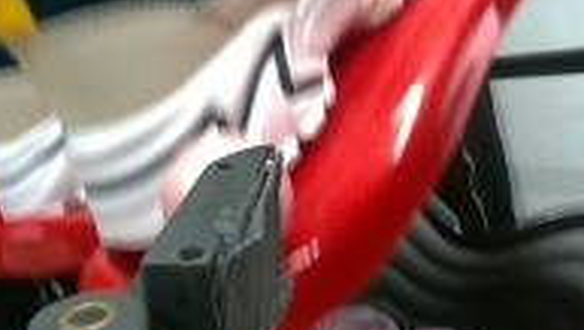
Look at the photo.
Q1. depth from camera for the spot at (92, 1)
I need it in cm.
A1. about 19.6 cm

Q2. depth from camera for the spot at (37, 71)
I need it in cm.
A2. about 20.9 cm

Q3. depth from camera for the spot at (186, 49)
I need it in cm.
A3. about 20.2 cm

